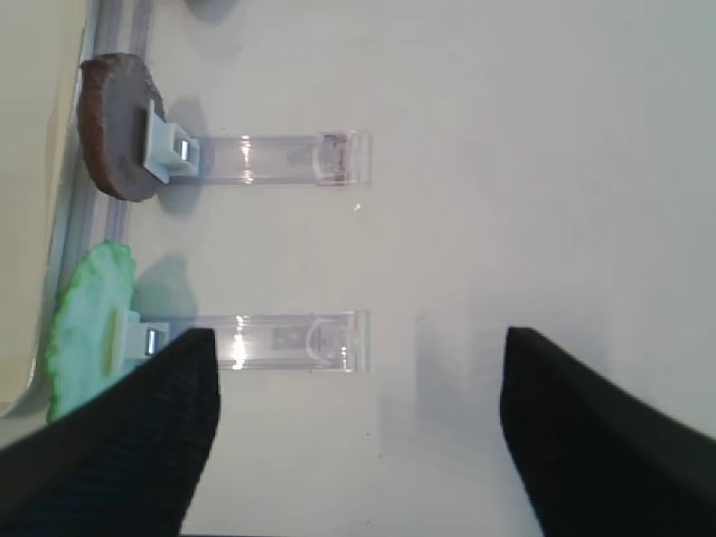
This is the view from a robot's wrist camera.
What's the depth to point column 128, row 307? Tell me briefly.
Around 13.0 inches.
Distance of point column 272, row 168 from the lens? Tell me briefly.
15.0 inches, roughly.
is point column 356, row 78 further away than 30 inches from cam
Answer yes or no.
no
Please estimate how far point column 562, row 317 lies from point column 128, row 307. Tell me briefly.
They're about 10.6 inches apart.
